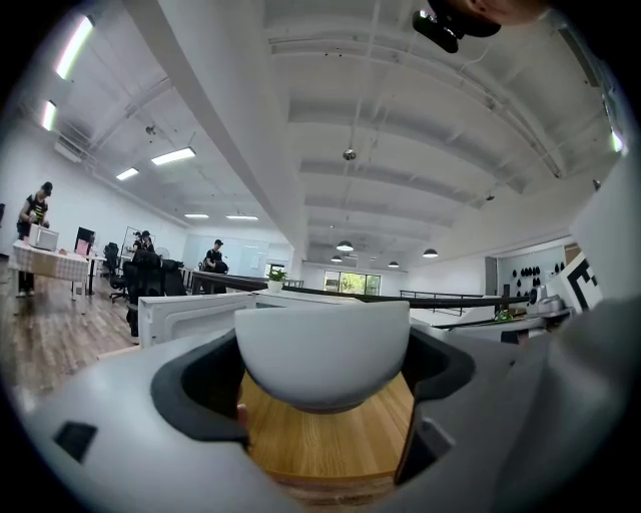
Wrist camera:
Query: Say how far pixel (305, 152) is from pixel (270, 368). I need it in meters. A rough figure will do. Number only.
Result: 3.7
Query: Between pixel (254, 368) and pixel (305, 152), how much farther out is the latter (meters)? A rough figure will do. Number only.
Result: 2.8
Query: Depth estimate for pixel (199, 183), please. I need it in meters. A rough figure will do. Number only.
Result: 3.4
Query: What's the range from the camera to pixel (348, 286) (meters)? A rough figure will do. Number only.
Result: 6.0
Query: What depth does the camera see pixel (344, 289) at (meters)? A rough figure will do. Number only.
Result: 6.0
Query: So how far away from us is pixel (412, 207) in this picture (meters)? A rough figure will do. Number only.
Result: 4.2
